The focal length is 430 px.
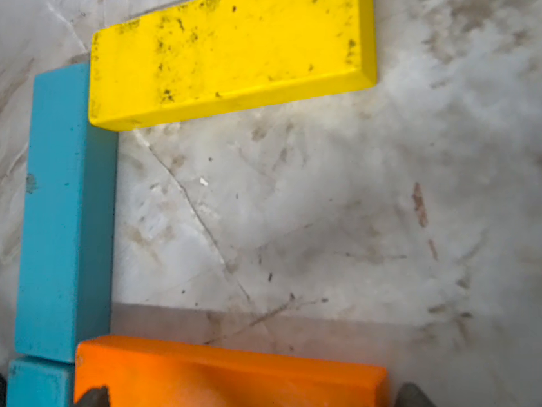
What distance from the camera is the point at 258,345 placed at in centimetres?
12.0

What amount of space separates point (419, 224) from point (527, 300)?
25mm

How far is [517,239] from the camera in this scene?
0.308 feet

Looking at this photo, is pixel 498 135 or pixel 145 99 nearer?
pixel 498 135

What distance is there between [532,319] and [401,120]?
47 mm

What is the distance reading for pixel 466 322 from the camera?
9.8cm

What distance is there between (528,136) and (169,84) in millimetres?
90

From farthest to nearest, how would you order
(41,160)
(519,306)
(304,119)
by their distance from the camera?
(41,160) → (304,119) → (519,306)

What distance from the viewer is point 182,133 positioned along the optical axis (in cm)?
13.5

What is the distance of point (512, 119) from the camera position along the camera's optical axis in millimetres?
95

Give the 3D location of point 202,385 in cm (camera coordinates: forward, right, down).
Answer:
(10.8, -1.7, 4.0)

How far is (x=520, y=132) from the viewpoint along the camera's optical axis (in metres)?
0.094

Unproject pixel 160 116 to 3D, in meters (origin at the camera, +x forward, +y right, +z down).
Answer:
(0.126, -0.033, -0.025)

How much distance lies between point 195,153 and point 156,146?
0.016 meters

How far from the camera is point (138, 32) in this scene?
0.416 feet

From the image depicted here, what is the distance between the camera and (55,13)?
0.169 m

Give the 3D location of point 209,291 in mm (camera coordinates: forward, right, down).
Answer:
(127, -18, 23)

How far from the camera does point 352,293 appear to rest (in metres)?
0.109

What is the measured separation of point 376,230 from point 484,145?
30 mm

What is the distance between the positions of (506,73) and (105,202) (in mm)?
119

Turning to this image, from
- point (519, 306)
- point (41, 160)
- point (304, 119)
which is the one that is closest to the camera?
point (519, 306)

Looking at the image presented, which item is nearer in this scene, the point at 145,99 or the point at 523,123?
the point at 523,123

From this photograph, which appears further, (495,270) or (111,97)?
(111,97)
